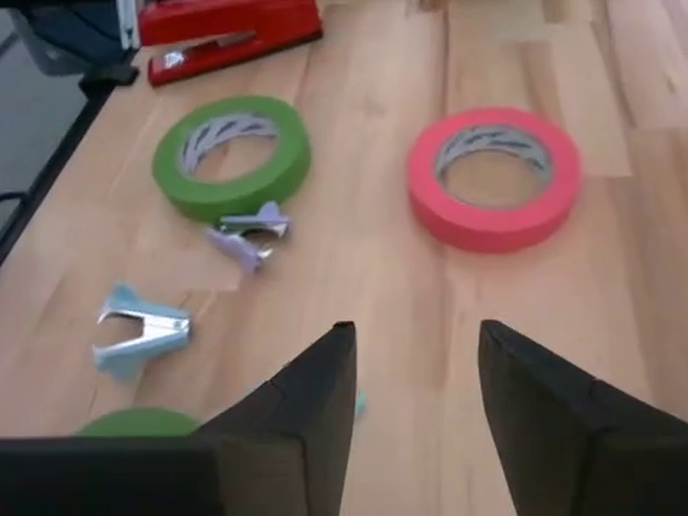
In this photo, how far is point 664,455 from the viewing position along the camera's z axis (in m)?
0.046

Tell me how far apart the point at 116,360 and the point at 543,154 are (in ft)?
1.016

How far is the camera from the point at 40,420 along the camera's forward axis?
29.0cm

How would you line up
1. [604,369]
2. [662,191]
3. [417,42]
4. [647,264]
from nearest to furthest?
[604,369], [647,264], [662,191], [417,42]

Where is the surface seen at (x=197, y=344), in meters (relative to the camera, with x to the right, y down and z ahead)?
(-0.093, 0.055, 0.302)

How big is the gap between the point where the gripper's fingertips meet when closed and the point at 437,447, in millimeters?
160

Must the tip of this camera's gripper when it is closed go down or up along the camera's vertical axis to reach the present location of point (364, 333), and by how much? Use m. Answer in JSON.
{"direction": "down", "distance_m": 0.027}

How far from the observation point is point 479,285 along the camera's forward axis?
0.958 ft

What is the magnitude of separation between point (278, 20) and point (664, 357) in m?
0.434

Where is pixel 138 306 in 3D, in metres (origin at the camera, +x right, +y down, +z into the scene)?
(-0.129, 0.030, 0.302)

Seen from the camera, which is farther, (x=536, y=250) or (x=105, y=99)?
(x=105, y=99)

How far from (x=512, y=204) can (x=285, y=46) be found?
295mm

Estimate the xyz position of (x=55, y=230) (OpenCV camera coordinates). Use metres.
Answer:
(-0.229, -0.022, 0.385)

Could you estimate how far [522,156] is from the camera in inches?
13.51

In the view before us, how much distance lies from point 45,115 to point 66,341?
11.35 inches

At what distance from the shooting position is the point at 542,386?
0.233 feet

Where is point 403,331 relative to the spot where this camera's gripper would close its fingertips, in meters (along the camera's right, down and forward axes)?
(0.018, 0.026, 0.175)

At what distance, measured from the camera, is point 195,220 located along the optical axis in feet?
1.178

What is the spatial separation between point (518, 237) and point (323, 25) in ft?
1.116

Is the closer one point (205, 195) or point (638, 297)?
point (638, 297)

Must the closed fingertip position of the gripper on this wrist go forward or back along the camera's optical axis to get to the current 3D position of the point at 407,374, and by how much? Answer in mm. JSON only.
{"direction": "forward", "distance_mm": 159}

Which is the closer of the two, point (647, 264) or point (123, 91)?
point (647, 264)

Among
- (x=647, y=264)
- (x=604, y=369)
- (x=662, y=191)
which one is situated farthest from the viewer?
(x=662, y=191)

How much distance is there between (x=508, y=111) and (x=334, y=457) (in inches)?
12.89

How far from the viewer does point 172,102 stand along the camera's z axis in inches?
18.05

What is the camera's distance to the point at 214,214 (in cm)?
34.7

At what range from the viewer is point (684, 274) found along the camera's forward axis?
0.896ft
